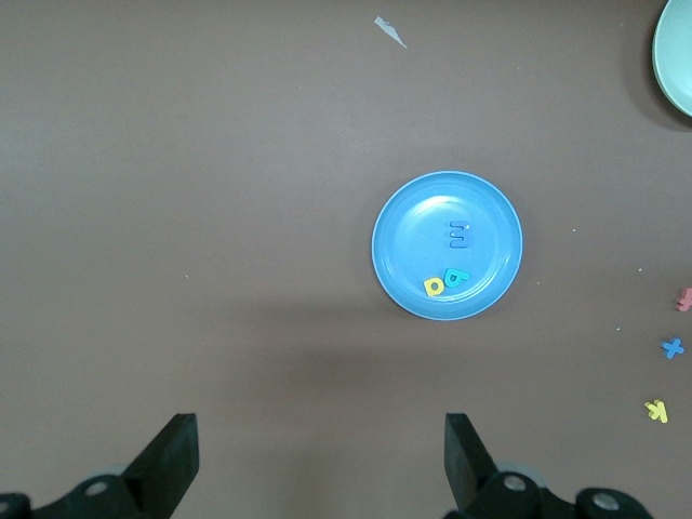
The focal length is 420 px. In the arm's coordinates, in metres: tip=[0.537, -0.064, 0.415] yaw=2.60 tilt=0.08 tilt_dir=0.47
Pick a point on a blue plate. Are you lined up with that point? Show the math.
Blue plate: at (448, 242)
Going straight down, the gripper lands at: (355, 261)
Offset right in the picture ≈ 0.126 m
Offset up in the picture ≈ 0.024 m
Picture right, in the arm's axes = (cos(yaw), sin(yaw)) = (cos(2.60), sin(2.60)) = (-0.857, 0.516)
Picture up, in the arm's axes = (-sin(yaw), cos(yaw)) = (-0.516, -0.857)
Move = offset right · picture right + offset up · picture up = 0.126 · (-0.857, 0.516) + 0.024 · (-0.516, -0.857) = (-0.120, 0.044) m
Target = tip + move = (0.537, -0.064) + (-0.120, 0.044) = (0.417, -0.020) m
Length of the move = √((-0.120)² + 0.044²) = 0.128 m
Lined up (within 0.02 m)? 0.128 ≥ 0.02, so no
